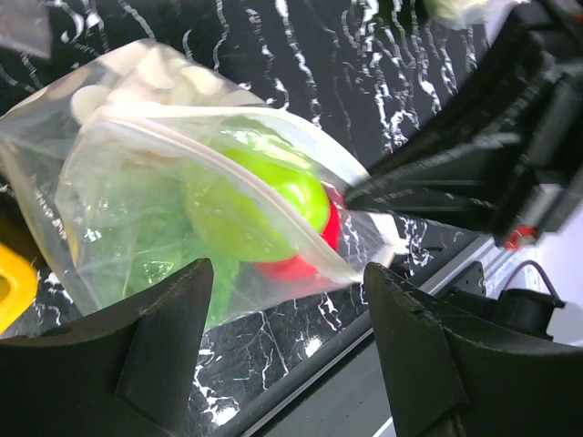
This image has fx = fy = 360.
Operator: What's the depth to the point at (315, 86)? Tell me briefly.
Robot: Depth: 0.376 m.
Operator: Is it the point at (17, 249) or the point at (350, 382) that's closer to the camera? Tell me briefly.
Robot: The point at (17, 249).
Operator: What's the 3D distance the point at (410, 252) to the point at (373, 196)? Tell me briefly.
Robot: About 0.317 m.
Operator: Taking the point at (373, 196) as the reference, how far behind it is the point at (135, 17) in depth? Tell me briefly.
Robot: About 0.075 m.
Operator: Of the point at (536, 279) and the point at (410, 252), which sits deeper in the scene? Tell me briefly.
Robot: I'd go with the point at (536, 279).
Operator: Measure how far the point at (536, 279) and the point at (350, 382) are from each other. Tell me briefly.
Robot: Approximately 0.519 m.
